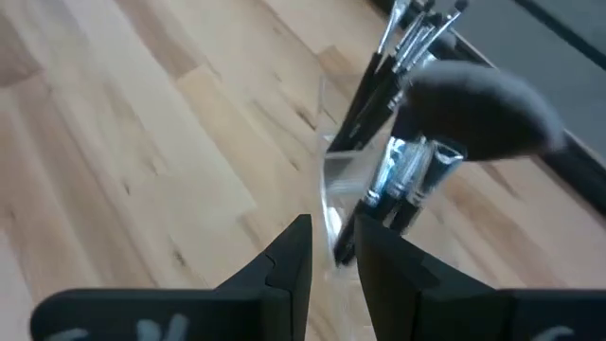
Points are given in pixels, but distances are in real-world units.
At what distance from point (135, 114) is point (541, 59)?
0.416 m

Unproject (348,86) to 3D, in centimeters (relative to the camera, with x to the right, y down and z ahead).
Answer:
(4.3, -8.2, 29.6)

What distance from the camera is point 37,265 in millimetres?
235

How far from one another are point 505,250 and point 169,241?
0.269 metres

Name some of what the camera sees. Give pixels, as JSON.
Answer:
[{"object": "holder", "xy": [365, 180]}]

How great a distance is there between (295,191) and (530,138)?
16.9 centimetres

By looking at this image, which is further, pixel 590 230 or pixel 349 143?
pixel 590 230

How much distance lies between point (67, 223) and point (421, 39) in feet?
0.964

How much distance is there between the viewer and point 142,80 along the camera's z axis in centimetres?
29.4

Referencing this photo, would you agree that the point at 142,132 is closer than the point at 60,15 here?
Yes

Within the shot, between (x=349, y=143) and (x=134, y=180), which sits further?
(x=134, y=180)

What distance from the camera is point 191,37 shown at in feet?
1.024

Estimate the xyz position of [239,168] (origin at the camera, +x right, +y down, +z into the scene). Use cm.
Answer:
(-5.6, -0.3, 26.5)

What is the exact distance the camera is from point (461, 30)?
0.326 meters

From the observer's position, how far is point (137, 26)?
316mm

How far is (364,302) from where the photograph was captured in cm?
23.1

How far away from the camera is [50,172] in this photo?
0.260 metres

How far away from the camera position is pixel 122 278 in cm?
23.3
